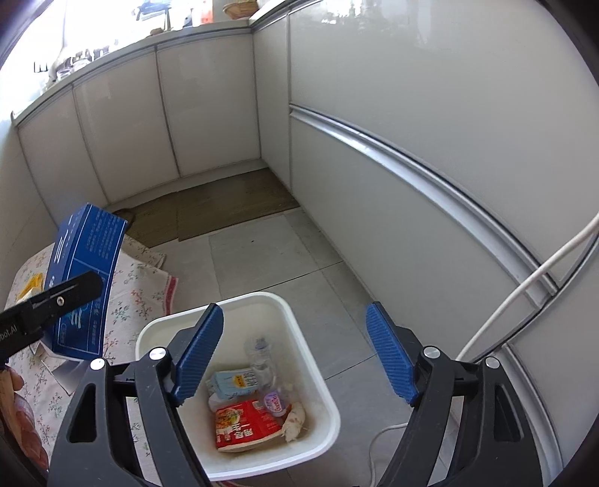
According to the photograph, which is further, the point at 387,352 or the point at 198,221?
the point at 198,221

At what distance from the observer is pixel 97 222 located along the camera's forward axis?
0.386 ft

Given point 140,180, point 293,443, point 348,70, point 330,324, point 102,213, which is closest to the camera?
point 102,213

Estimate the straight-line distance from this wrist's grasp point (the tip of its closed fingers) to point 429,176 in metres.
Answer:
0.253

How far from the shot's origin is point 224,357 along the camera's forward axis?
37.1 centimetres

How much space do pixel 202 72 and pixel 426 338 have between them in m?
1.110

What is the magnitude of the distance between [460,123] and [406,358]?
262mm

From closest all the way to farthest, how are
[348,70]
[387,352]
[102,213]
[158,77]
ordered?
[387,352] → [102,213] → [348,70] → [158,77]

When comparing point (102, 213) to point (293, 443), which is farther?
point (293, 443)

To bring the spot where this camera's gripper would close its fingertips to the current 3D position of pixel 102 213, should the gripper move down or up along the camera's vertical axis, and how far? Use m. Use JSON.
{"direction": "up", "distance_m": 0.061}

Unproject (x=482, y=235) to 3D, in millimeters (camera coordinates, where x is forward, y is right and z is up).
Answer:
(206, 220, 15)

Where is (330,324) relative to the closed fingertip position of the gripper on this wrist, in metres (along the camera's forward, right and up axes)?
(0.419, 0.085, -0.154)

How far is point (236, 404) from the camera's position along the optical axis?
0.346 m

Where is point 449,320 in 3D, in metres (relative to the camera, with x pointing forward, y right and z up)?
(0.286, 0.237, -0.111)

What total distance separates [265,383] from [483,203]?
1.367 feet

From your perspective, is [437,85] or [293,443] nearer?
[437,85]

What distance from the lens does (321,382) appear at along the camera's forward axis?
21.8cm

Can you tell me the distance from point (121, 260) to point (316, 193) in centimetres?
50.9

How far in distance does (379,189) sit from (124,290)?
46.9cm

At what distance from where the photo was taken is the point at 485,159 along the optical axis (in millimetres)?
174

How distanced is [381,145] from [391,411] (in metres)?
0.529

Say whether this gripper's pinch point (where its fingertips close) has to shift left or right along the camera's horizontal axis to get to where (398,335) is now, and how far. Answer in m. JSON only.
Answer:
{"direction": "right", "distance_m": 0.041}

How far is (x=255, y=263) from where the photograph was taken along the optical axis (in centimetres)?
69.5

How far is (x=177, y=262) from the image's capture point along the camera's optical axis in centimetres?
70.0

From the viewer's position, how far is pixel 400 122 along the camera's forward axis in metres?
0.272

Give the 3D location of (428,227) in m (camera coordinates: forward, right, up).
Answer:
(0.290, 0.190, 0.029)

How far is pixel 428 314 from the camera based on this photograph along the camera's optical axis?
33.2 cm
